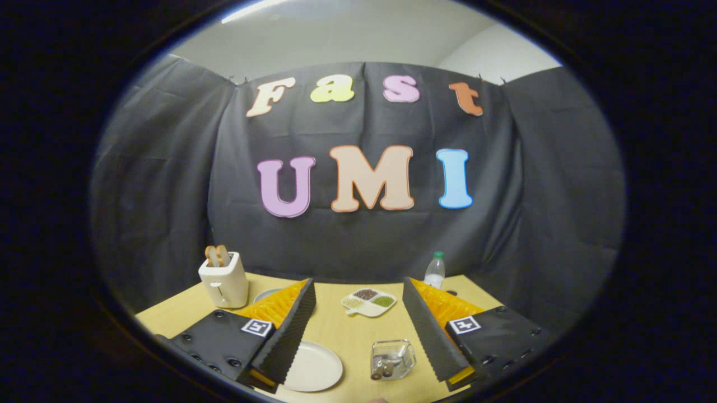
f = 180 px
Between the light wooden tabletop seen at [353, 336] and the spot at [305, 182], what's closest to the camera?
the light wooden tabletop seen at [353, 336]
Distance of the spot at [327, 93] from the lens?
0.743 meters
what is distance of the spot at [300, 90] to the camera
0.740 meters
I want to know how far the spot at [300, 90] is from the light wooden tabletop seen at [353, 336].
1.205 meters
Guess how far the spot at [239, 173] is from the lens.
0.755 meters
